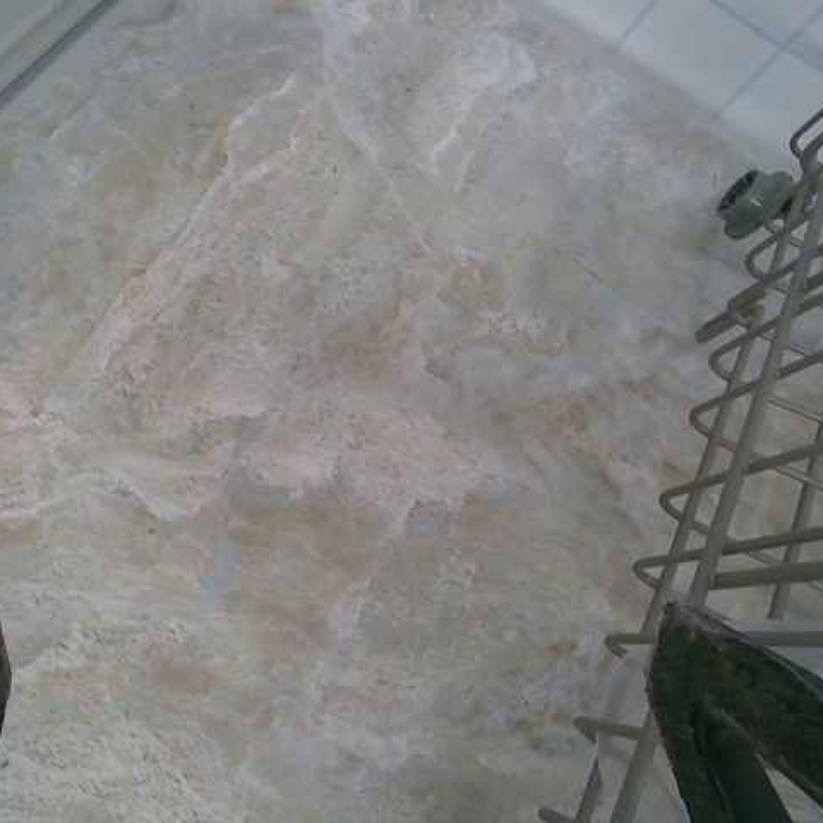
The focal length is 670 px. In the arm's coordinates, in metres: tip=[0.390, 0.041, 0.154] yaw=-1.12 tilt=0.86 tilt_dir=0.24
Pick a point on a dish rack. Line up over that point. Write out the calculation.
Dish rack: pixel (756, 510)
Where the gripper would land: (226, 657)
Offset right in the image ≈ 0.234 m
Offset up in the image ≈ 0.061 m
Image right, in the arm's axes = (cos(yaw), sin(yaw)) = (cos(-1.12), sin(-1.12)) = (0.436, -0.900)
Image up, in the arm's axes = (-sin(yaw), cos(yaw)) = (0.900, 0.436)
Move = offset right × image right + offset up × image up = 0.234 × (0.436, -0.900) + 0.061 × (0.900, 0.436) = (0.157, -0.184) m
Target = tip + move = (0.390, 0.041) + (0.157, -0.184) = (0.547, -0.143) m
Length of the move = √(0.157² + (-0.184)²) = 0.242 m
Already lined up (within 0.02 m)? 0.242 ≥ 0.02, so no
